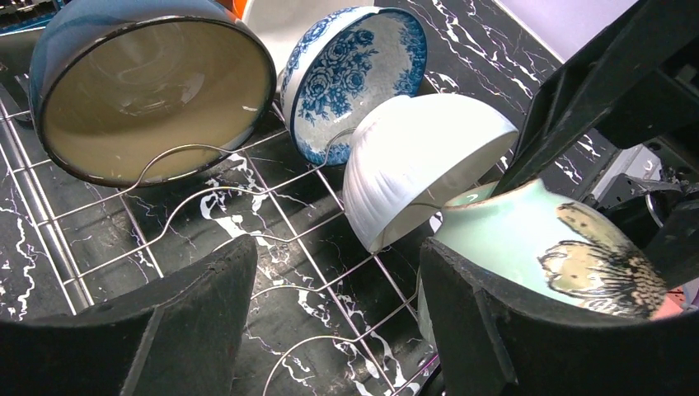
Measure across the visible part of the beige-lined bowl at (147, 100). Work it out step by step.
True size ≈ 12.7 cm
Opposite edges: (29, 93), (274, 93)
Size in the image = 274 - 29 = 245 px
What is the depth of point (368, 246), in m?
0.21
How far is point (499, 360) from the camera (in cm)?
7.5
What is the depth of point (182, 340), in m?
0.08
